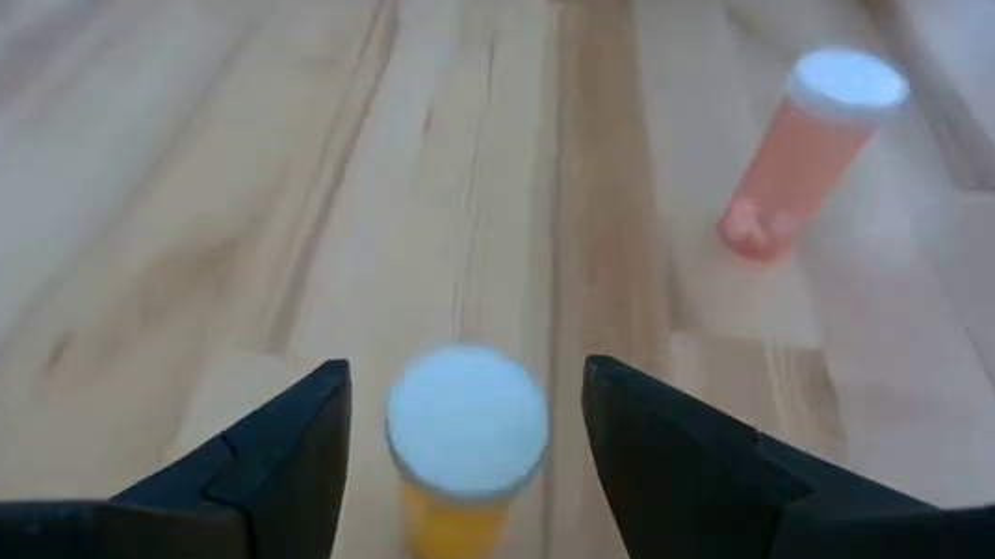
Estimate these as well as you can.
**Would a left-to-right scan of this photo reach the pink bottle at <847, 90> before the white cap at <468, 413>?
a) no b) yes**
a

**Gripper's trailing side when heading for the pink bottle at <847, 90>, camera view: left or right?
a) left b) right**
a

